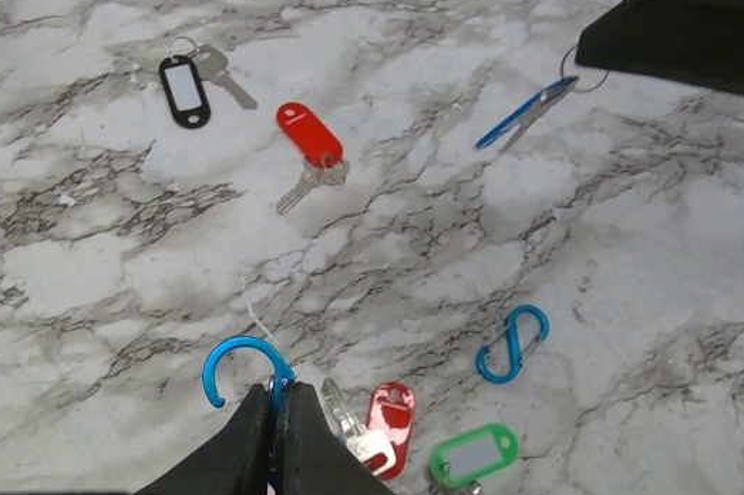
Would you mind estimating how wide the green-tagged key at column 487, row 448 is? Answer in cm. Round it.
2 cm
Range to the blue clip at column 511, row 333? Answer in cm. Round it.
30 cm
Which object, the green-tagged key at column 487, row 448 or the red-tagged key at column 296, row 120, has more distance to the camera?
the red-tagged key
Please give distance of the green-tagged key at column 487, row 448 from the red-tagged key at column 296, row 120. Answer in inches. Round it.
8 in
